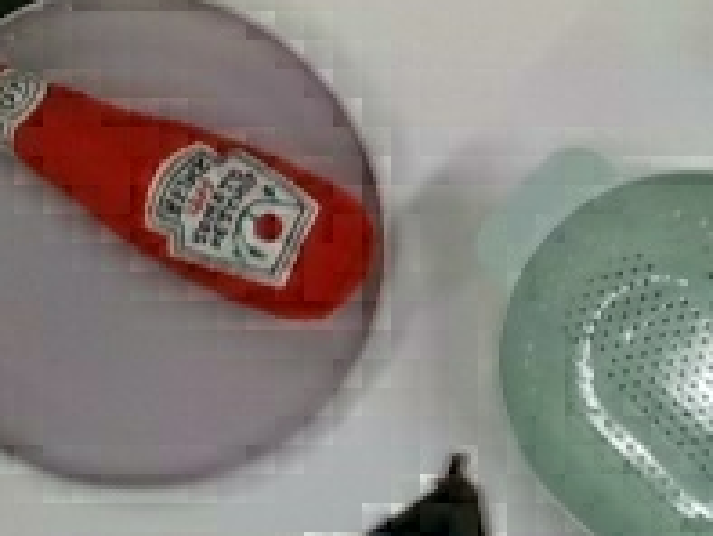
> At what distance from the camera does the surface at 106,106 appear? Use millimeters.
562 mm.
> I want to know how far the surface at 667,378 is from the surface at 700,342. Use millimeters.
25 mm.
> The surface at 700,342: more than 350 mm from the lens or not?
Yep.
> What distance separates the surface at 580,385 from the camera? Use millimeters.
551 mm.
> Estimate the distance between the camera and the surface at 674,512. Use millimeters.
545 mm.
